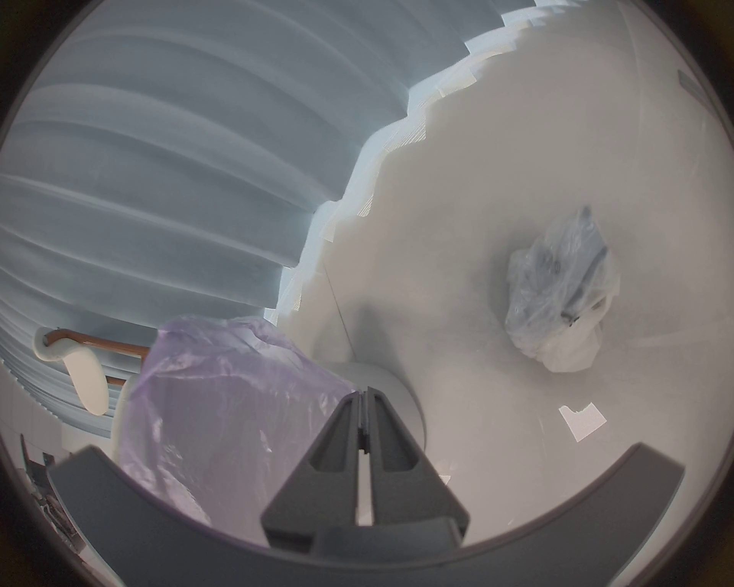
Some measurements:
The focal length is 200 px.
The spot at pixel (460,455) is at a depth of 15.2 centimeters.
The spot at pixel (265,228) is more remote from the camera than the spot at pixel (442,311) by 18.8 centimeters.
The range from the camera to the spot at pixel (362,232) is 35.6 centimeters.
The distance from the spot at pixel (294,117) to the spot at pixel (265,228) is 23.8 centimeters.
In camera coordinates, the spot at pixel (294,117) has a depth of 28.2 centimeters.
